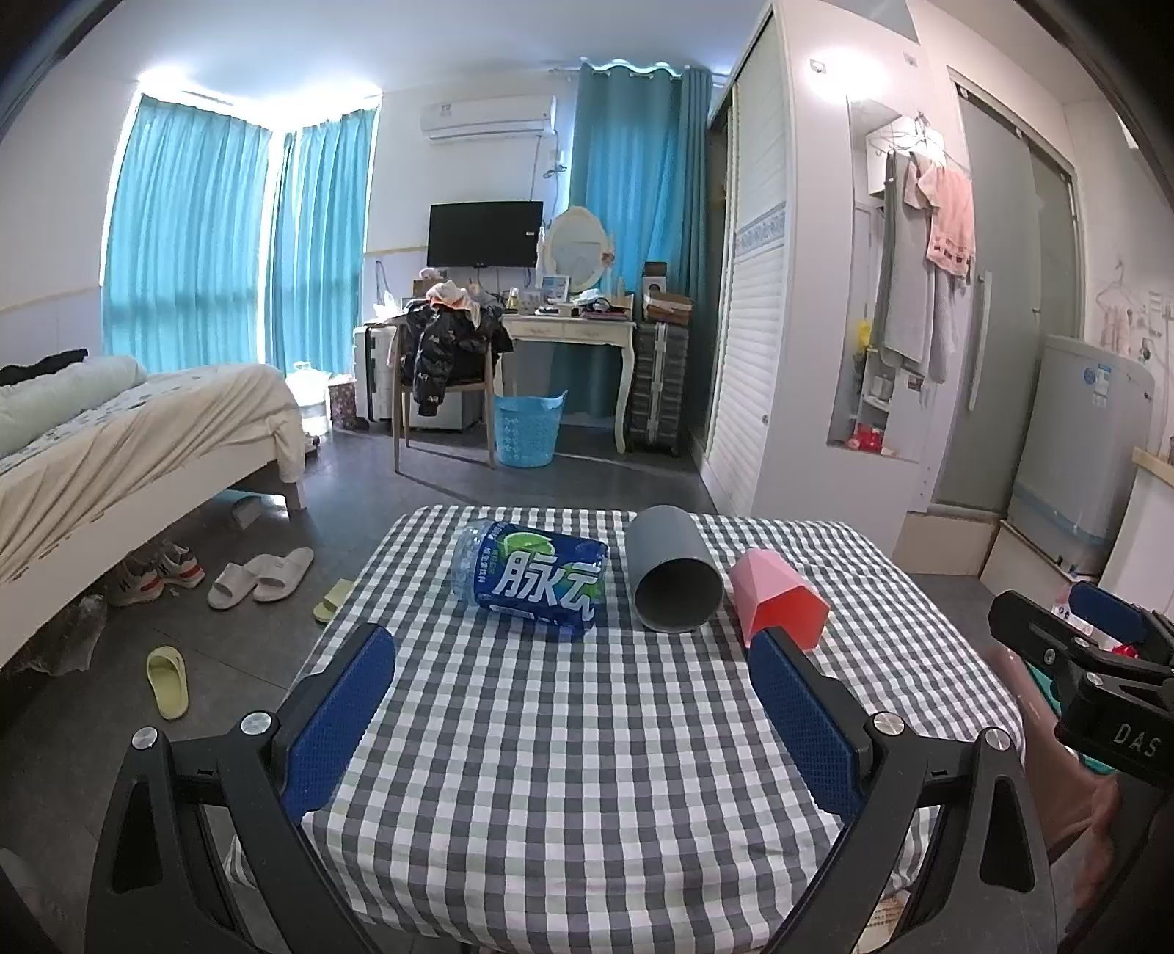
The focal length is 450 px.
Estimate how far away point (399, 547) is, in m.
0.42
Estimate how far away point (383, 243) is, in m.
2.55
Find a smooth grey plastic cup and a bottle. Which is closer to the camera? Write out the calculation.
Smooth grey plastic cup: at (674, 577), depth ≈ 37.9 cm
Bottle: at (519, 571), depth ≈ 31.9 cm
Depths: 31.9 < 37.9
Closer to the camera: bottle
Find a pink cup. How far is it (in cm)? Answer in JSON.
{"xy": [772, 594], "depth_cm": 29.3}
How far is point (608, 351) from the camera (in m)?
2.55
